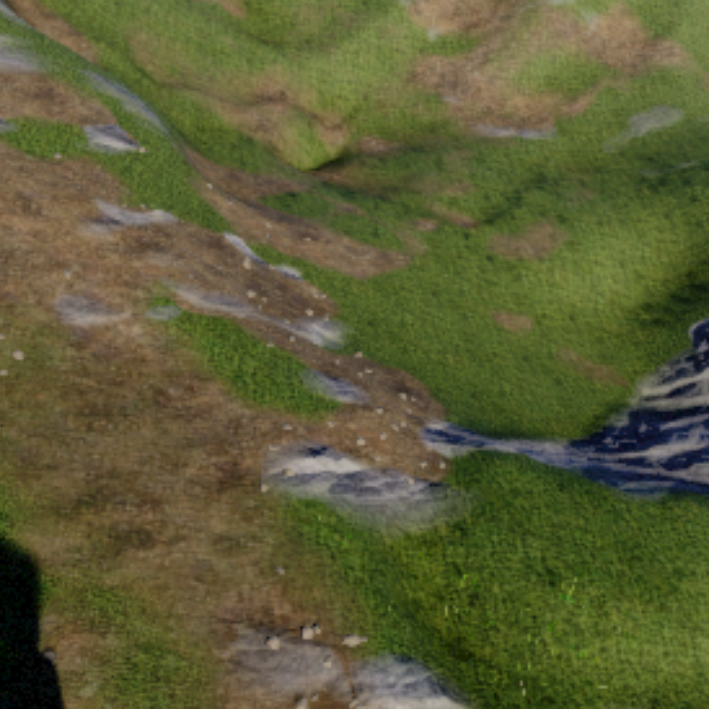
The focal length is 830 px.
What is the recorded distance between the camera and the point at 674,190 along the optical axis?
42757 mm

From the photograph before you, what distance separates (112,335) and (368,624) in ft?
36.4

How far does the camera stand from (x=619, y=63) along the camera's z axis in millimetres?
52257

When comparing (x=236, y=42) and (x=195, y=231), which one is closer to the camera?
(x=195, y=231)

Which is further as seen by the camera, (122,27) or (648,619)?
(122,27)

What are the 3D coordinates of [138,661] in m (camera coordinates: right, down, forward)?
(-3.84, 5.70, 15.88)

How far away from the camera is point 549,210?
135 ft

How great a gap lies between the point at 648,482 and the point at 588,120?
31.3 meters

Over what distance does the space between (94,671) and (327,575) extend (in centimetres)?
500

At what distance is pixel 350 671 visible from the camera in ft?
53.9

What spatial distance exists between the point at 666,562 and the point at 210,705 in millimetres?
11806

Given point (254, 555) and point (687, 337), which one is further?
point (687, 337)

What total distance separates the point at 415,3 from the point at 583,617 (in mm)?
44754

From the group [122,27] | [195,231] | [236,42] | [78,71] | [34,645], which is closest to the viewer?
[34,645]

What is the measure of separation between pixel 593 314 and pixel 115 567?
25990 mm

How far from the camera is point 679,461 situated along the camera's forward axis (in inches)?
1071

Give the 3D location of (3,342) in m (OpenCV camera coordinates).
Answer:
(-8.42, -0.18, 22.52)

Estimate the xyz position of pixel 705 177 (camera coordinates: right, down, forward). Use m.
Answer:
(18.97, -9.52, 42.61)

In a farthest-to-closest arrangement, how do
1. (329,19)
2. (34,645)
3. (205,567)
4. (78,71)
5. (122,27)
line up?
1. (329,19)
2. (122,27)
3. (78,71)
4. (205,567)
5. (34,645)

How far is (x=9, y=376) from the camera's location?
854 inches

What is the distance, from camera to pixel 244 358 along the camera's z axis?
24.6 m

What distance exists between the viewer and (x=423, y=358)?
30705 millimetres

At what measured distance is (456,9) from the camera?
5422cm
